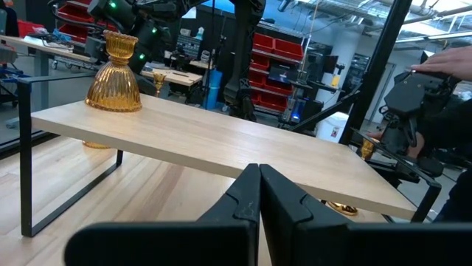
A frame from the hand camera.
[request] If the gripper were to line up with the amber-orange bell-shaped holder at (113,91), would it shift left or right?
[reply] left
[request] What's the approach distance from the fingertips to the amber-orange bell-shaped holder at (113,91) (m)? Number only.
[reply] 0.193
[request] How far should the fingers shift up or down, in the wrist frame, to be in line with the amber-orange bell-shaped holder at (113,91) (m)? Number only. Count up as positive.
[reply] +0.007
